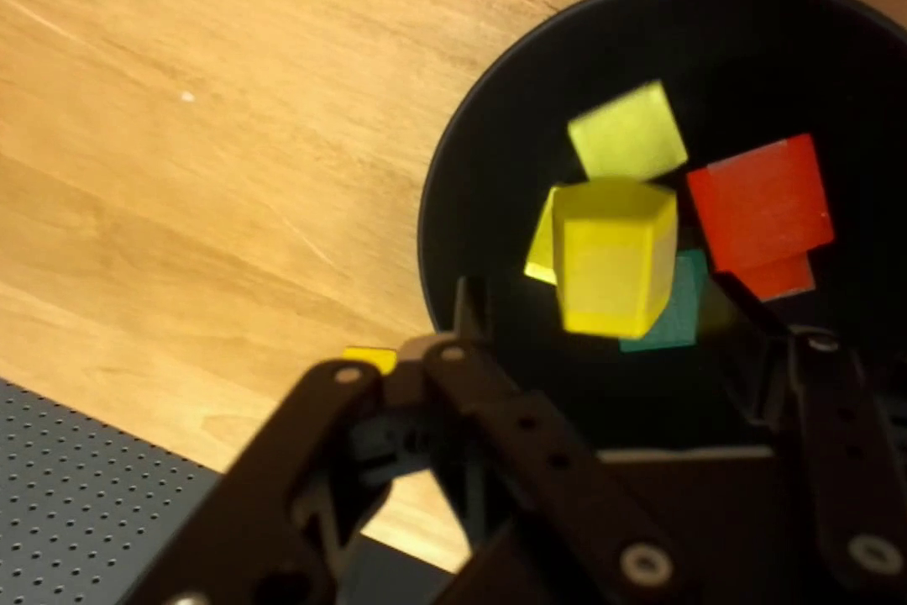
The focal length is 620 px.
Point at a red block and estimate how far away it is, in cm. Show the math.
Location: (761, 207)
Edges: (746, 153), (793, 292)
Size in pixels = sqrt((793 - 746)^2 + (292 - 153)^2) = 147 px
Real size ≈ 5.5 cm
Distance from the camera = focal length * real size / size in pixels = 620 * 5.5 / 147 = 23.2 cm
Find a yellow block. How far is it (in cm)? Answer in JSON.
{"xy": [628, 134], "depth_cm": 22.0}
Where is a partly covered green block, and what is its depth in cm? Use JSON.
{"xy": [678, 316], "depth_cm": 24.5}
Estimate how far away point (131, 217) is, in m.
0.320
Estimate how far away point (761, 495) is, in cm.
8.5
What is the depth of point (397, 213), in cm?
28.4
